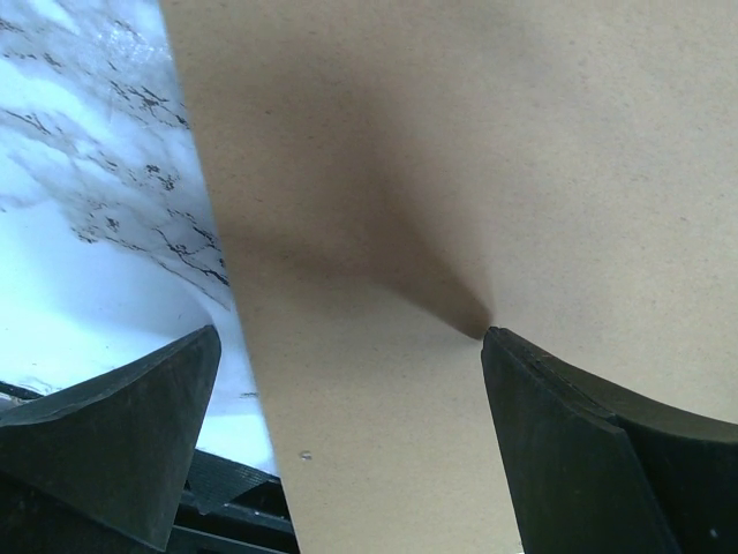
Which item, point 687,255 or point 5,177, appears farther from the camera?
point 687,255

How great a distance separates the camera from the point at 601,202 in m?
0.13

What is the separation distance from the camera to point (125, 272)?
0.14 metres

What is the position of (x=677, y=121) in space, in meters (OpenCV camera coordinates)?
(0.083, -0.044, 0.121)

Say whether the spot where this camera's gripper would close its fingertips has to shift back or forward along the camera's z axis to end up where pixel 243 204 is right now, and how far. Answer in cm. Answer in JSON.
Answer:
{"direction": "back", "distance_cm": 2.3}

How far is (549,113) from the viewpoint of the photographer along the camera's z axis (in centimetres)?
11.7

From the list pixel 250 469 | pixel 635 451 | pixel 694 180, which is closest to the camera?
pixel 635 451

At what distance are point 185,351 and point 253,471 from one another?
0.10 meters

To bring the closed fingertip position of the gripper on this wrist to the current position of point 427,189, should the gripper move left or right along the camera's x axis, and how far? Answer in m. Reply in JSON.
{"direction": "right", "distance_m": 0.022}

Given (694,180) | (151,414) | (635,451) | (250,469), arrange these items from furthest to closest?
(250,469), (694,180), (151,414), (635,451)

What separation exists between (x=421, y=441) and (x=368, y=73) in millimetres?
142

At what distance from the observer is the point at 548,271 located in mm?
145

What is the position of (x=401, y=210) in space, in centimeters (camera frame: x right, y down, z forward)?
(0.9, -2.1, 13.0)

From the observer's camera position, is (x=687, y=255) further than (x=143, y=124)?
Yes

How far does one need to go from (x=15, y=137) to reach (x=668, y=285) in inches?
7.76

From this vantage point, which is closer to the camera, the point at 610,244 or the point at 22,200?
the point at 22,200

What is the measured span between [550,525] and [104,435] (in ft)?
0.30

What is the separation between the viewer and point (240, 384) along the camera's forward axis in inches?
6.49

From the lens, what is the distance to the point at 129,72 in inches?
4.15

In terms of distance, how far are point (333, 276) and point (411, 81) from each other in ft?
0.20

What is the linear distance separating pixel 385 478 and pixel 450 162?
14.3cm

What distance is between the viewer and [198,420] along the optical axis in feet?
0.42

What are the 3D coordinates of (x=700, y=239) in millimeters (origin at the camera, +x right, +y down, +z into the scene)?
(105, -14, 143)

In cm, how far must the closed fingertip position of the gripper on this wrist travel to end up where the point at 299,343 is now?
1.9

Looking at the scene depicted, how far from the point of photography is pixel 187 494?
0.20 metres

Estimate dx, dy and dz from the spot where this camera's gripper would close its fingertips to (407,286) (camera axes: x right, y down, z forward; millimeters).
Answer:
(18, -17, -5)

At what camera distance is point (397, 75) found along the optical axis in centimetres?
10.9
